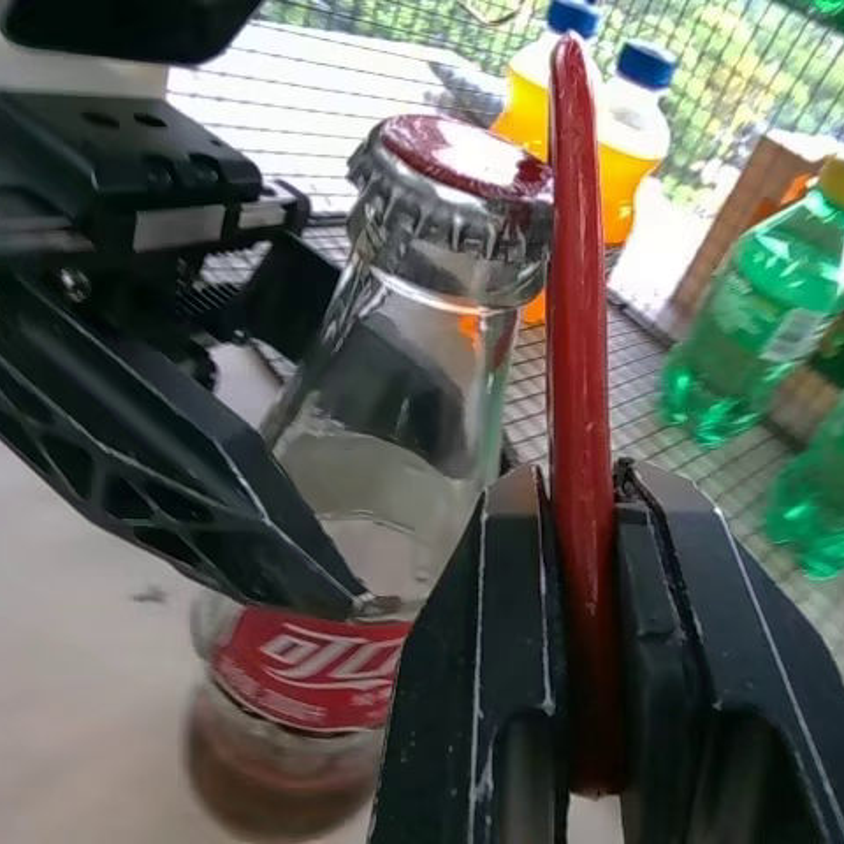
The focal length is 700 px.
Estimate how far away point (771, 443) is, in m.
0.409
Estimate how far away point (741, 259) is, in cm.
33.4
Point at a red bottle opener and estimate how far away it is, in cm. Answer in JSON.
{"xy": [577, 317], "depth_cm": 7.5}
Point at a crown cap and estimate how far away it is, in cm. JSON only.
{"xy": [452, 174], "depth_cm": 10.0}
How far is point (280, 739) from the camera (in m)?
0.161
